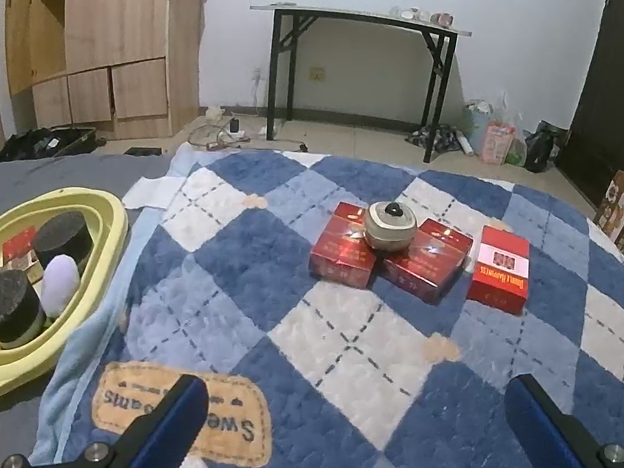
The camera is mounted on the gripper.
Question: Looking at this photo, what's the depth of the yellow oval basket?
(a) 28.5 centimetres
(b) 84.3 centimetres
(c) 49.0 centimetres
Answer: a

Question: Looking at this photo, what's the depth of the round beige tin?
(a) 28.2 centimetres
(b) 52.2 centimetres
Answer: a

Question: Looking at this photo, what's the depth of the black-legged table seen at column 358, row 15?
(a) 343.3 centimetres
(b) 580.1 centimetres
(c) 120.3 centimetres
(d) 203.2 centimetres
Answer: c

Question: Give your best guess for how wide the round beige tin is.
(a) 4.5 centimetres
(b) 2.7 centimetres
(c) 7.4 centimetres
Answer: a

